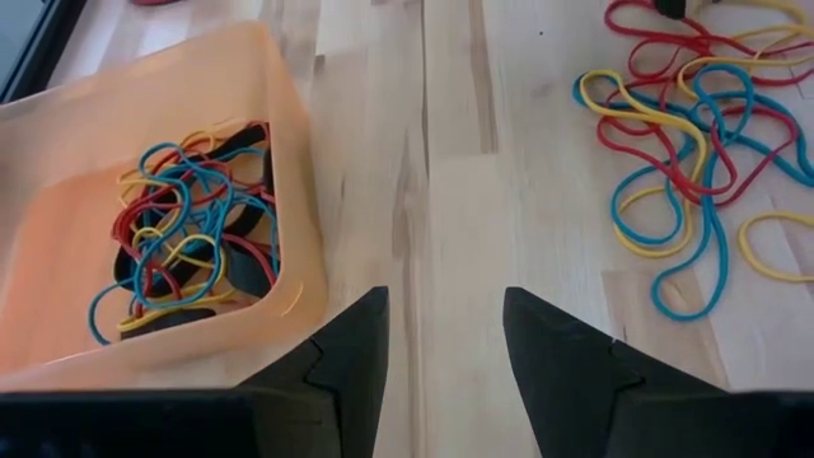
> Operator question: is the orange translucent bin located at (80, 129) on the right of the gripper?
Nope.
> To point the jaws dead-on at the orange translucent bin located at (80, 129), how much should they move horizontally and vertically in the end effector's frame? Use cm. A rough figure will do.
24 centimetres left, then 3 centimetres up.
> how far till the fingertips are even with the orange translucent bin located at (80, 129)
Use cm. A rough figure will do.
20 centimetres forward.
